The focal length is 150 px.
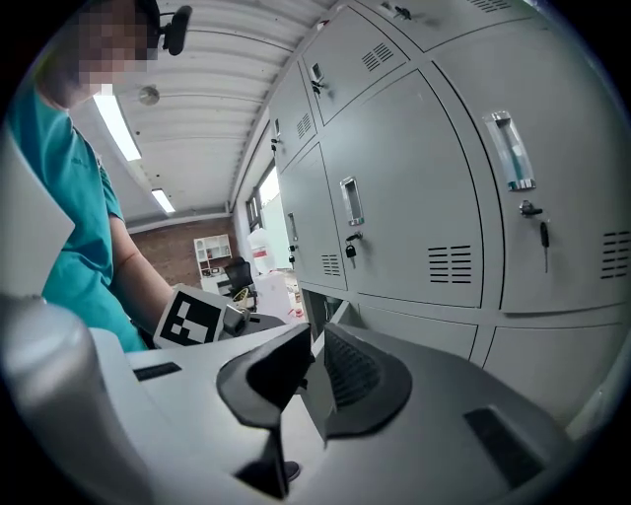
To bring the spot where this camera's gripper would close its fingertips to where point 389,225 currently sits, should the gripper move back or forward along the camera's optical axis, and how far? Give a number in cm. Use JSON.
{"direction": "forward", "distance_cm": 15.8}

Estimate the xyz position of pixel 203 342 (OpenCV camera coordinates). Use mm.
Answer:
(-111, 89, 110)

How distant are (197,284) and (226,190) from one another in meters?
2.886

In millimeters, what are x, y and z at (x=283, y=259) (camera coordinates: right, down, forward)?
(-646, 171, 2798)

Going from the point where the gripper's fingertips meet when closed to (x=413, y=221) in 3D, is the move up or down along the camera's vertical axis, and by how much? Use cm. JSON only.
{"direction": "up", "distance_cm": 10.4}

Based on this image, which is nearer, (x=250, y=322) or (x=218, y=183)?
(x=250, y=322)

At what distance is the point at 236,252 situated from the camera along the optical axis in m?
4.404

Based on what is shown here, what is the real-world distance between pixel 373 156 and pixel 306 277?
1.448 feet

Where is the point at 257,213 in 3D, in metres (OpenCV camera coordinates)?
(-1.433, -0.903, 3.397)

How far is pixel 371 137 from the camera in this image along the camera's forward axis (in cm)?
24.8

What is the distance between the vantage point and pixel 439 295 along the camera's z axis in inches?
8.20

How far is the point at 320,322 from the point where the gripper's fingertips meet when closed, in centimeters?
59.2

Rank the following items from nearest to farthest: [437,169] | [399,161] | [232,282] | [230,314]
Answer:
[230,314] < [437,169] < [399,161] < [232,282]

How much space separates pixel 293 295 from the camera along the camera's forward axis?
6.719 feet

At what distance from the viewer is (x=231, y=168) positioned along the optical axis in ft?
8.485

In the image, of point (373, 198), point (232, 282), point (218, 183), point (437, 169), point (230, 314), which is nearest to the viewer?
point (230, 314)

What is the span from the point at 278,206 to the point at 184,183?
2.306 metres

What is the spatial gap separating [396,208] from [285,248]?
8.030 ft

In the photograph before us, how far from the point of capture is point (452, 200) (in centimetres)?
17.1

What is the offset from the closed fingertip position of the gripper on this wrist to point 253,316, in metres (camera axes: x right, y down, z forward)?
(-0.084, 0.041, 0.089)

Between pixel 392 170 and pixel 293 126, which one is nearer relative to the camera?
pixel 392 170

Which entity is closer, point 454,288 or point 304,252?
point 454,288

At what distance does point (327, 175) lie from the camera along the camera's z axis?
0.366 metres

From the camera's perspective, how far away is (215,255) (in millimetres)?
4049

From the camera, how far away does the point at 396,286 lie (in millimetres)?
274

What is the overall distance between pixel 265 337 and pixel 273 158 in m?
2.779

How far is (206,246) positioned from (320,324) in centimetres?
472.7
